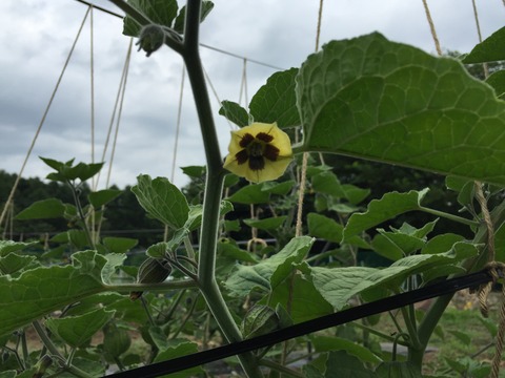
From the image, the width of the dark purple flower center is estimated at 1 cm.
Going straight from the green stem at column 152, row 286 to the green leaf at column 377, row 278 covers 7 cm.
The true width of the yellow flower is 2 cm.
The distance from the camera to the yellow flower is 26 cm.
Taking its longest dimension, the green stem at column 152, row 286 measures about 3 cm.
